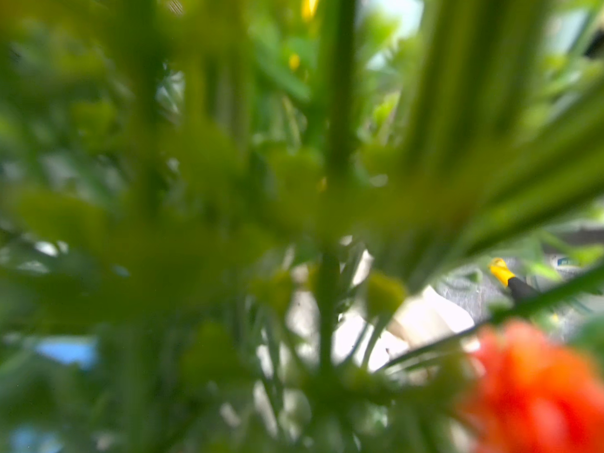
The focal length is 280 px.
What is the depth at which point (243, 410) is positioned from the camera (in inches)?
3.00

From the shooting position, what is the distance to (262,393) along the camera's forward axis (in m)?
0.077

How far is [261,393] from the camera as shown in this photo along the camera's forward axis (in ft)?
0.254

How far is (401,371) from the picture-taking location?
75 mm

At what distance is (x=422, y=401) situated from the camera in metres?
0.072

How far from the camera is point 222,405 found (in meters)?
0.074

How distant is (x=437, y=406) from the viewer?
72 millimetres
